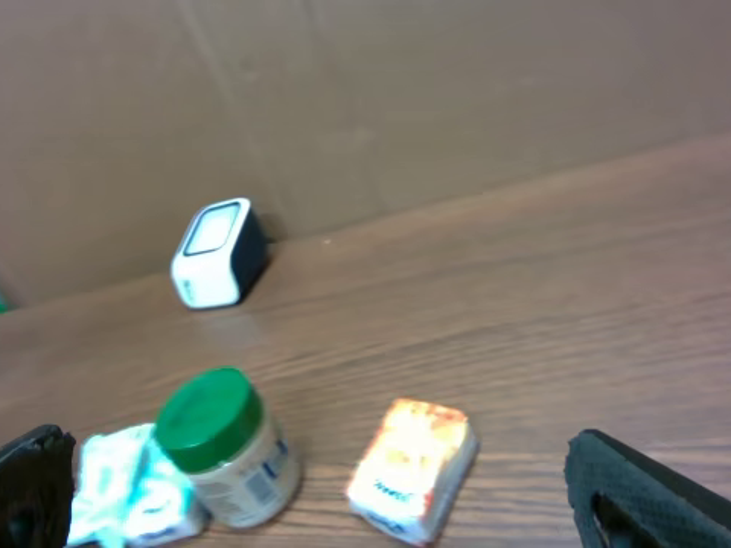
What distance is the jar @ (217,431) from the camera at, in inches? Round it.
Approx. 11 in
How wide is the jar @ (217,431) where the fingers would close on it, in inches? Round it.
Approx. 2 in
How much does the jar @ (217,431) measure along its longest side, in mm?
Approx. 101 mm
